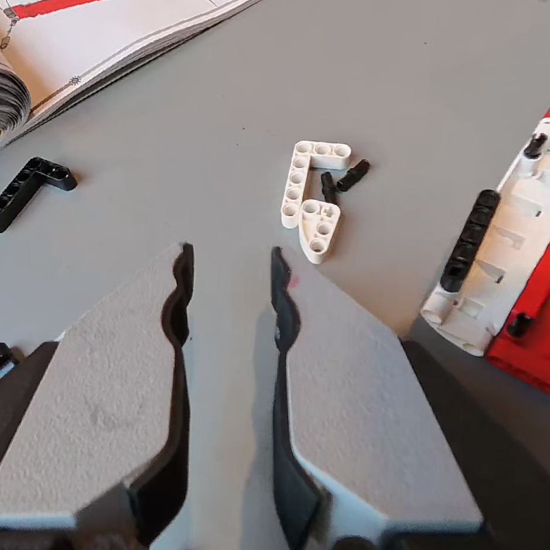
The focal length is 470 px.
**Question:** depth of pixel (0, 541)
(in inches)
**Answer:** Maybe 2.2 in.

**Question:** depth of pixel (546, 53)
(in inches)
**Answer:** Maybe 9.1 in.

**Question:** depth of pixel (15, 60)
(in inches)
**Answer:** Maybe 9.4 in.

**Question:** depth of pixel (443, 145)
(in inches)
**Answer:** Maybe 8.3 in.

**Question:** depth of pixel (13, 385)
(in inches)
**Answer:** Maybe 3.1 in.

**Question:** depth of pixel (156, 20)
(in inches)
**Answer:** Maybe 9.9 in.

